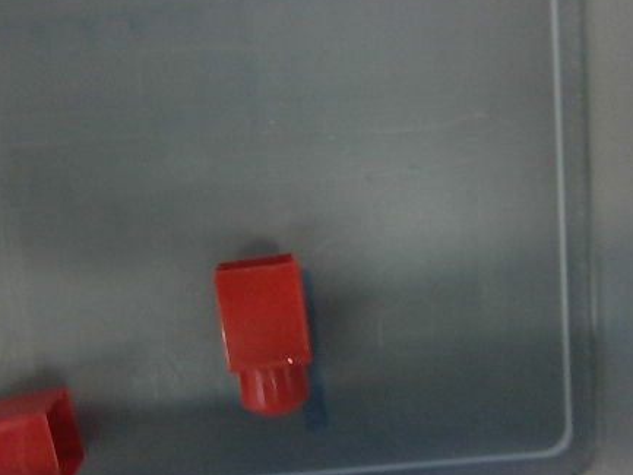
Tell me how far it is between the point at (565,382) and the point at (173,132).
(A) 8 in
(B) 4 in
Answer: A
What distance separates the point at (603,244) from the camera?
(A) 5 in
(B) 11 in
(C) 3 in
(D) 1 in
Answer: B
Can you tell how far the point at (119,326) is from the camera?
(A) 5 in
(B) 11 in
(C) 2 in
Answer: B
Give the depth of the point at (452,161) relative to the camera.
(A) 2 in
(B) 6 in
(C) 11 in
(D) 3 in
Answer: C
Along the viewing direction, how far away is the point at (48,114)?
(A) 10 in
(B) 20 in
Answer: A
